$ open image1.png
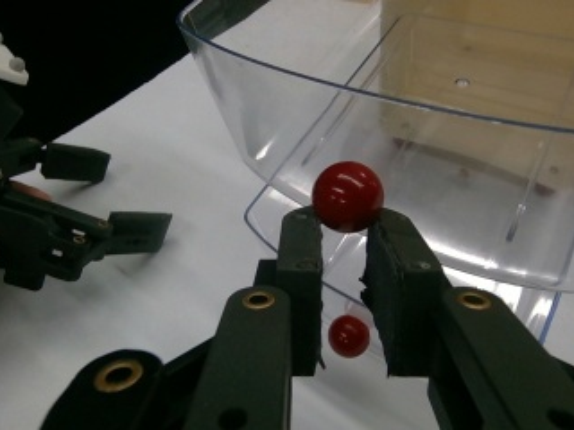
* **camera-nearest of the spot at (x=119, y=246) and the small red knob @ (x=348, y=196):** the small red knob @ (x=348, y=196)
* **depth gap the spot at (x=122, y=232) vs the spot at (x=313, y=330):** 13.6 centimetres
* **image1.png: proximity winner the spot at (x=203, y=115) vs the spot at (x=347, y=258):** the spot at (x=347, y=258)
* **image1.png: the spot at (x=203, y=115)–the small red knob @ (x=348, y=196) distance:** 26.6 centimetres
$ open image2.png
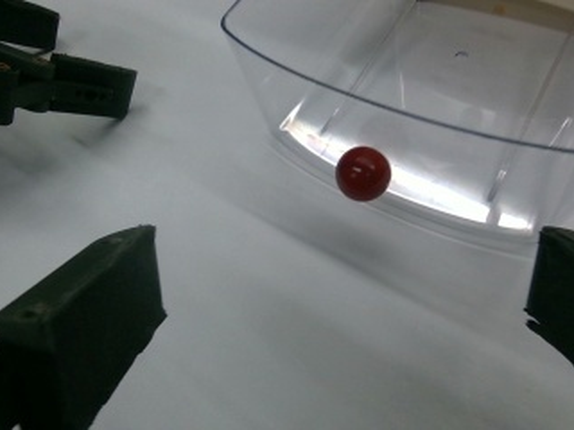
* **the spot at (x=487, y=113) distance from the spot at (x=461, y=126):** 1.4 centimetres
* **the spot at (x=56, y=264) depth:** 16.1 centimetres
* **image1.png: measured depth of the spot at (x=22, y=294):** 23.9 centimetres
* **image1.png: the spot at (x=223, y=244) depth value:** 24.2 centimetres
